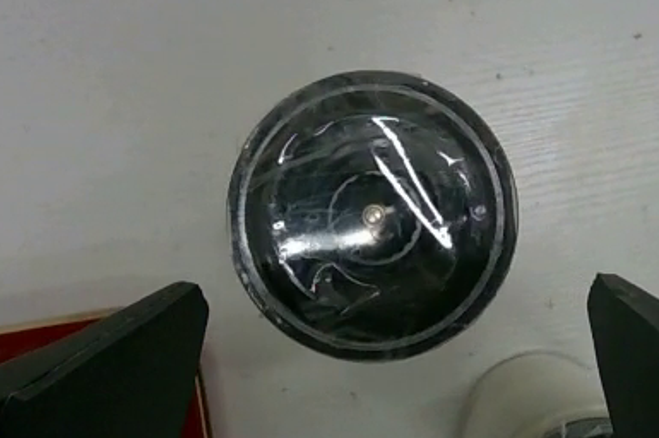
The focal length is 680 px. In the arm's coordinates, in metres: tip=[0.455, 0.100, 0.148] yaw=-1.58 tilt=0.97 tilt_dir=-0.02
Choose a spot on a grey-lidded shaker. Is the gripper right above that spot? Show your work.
Grey-lidded shaker: at (372, 211)
Going straight down, the gripper lands at: (394, 295)
Error right in the image ≈ -0.005 m
Error up in the image ≈ 0.018 m
Image right, in the arm's axes = (cos(yaw), sin(yaw)) = (cos(-1.58), sin(-1.58)) = (-0.009, -1.000)
Image up, in the arm's axes = (-sin(yaw), cos(yaw)) = (1.000, -0.009)
Move = error right · image right + error up · image up = -0.005 · (-0.009, -1.000) + 0.018 · (1.000, -0.009) = (0.018, 0.005) m
New position = tip + move = (0.455, 0.100) + (0.018, 0.005) = (0.473, 0.105) m
Distance to move = √(0.018² + 0.005²) = 0.019 m
Lined up (within 0.02 m)? 0.019 < 0.02, so yes
